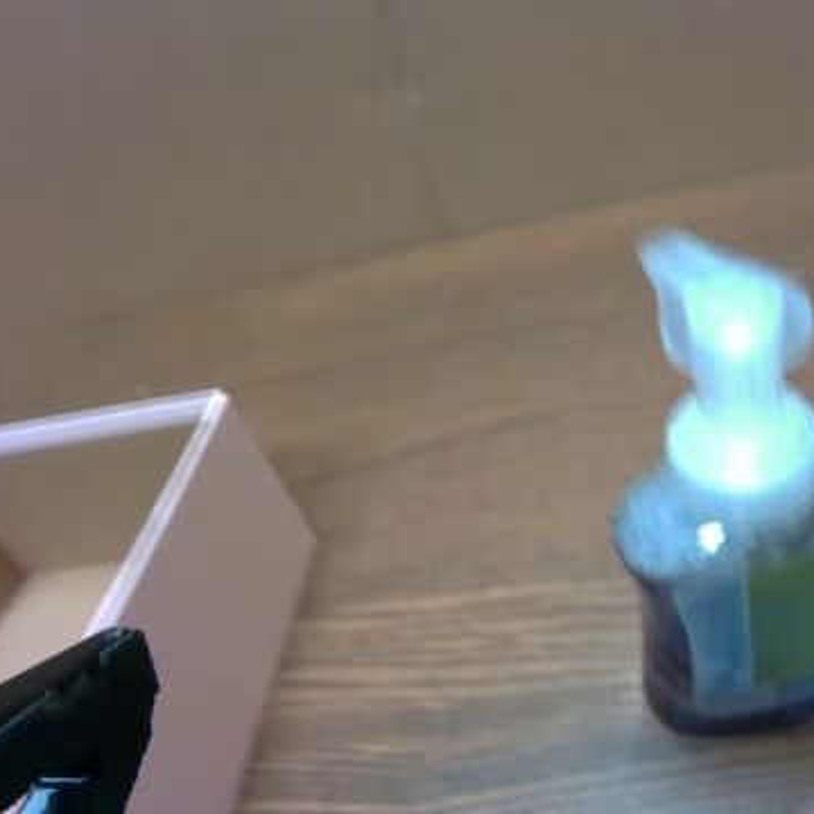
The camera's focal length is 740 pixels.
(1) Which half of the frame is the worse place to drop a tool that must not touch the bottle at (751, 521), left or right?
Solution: Right.
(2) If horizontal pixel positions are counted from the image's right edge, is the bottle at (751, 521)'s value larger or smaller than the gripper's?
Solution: Smaller.
